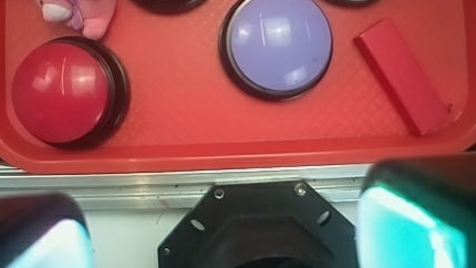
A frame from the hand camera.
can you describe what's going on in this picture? a red tray holds a couple of round dome buttons, one red and one lavender-blue, along with a red block and part of a pinkish toy-like thing. below the tray there's a metal rail, a black plate with screws, and the gripper's two dark fingers with pale teal tips.
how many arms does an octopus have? an octopus has eight arms.
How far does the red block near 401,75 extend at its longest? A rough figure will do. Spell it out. Ten centimetres.
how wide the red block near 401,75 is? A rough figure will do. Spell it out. Three centimetres.
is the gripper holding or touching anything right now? no, its fingers are open with nothing between them that it's gripping.
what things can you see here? a red tray, a red dome button, a lavender-blue dome button, a red block, part of a pinkish toy-like item, a metal rail, a black plate and two gripper fingers.
